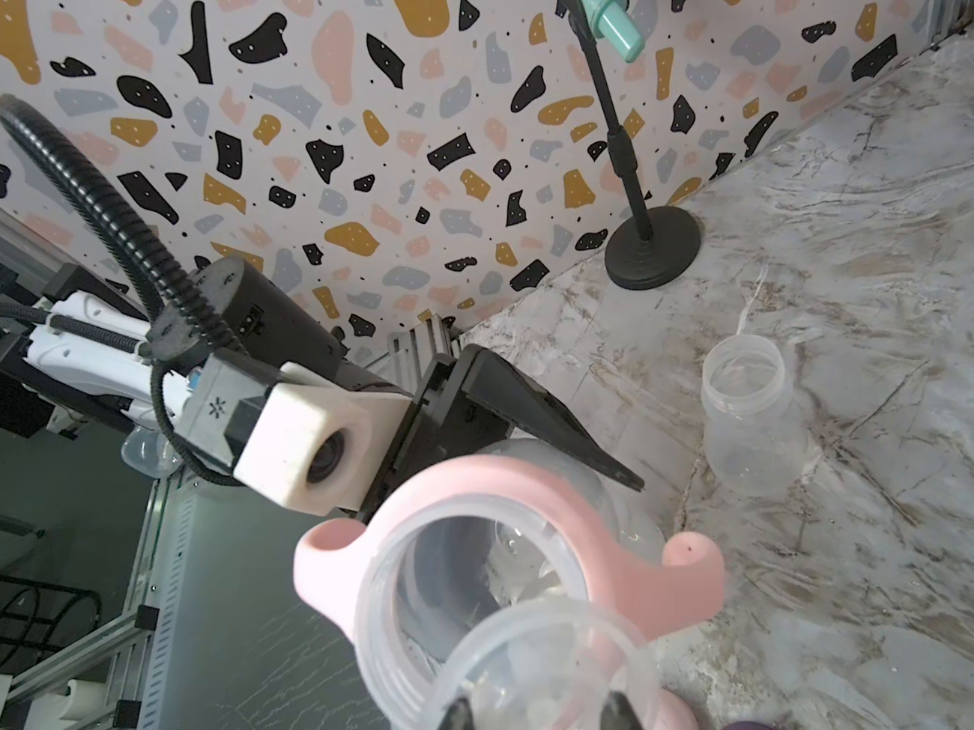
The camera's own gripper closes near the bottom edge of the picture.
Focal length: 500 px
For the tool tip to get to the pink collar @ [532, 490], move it 2 mm left, 25 mm up and 37 mm forward.
